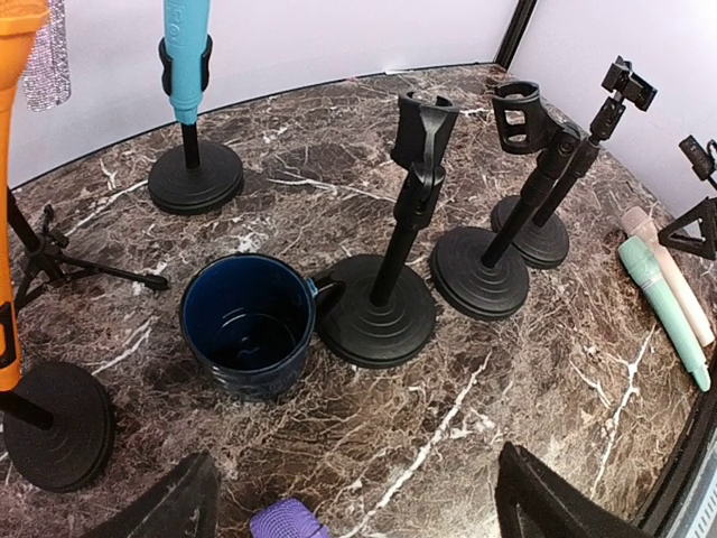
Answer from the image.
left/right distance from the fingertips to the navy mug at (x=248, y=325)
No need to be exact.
left: 9 centimetres
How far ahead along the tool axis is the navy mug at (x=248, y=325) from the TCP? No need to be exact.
20 centimetres
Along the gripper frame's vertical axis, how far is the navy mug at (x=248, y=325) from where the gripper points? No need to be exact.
down: 8 centimetres
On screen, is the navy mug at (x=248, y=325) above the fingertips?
yes
